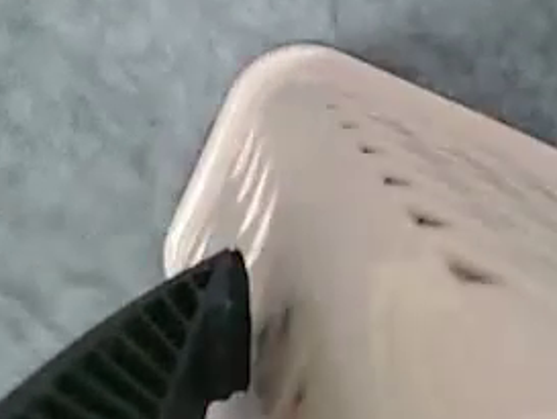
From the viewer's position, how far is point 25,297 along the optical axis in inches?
8.80

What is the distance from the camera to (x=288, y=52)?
0.210m

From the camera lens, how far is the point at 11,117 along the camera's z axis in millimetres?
209

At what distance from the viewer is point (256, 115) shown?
0.213 m

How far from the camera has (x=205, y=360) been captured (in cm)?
11.8

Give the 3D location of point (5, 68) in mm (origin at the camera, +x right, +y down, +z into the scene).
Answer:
(-61, -31, 206)

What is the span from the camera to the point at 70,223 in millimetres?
219

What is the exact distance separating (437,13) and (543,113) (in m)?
0.037

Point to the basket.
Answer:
(527, 260)

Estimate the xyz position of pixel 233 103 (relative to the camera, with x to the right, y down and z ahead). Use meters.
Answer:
(-0.010, -0.025, 0.212)

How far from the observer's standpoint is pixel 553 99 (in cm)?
21.9

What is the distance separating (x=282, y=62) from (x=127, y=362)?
114 mm

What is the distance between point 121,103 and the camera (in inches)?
8.29

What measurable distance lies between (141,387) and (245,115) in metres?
0.115

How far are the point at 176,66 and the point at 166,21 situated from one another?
0.034ft
